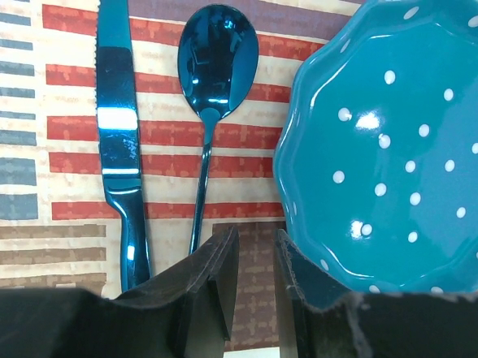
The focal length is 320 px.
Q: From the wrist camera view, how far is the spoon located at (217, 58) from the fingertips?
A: Distance is 3.3 inches.
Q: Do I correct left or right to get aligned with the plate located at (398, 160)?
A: Confirmed: right.
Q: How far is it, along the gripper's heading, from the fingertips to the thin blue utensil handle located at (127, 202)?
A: Around 0.9 inches to go.
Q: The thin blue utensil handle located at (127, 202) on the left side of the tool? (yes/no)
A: yes
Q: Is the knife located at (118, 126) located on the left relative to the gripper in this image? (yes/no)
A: yes
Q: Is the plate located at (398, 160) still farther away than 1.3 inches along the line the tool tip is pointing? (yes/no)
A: yes
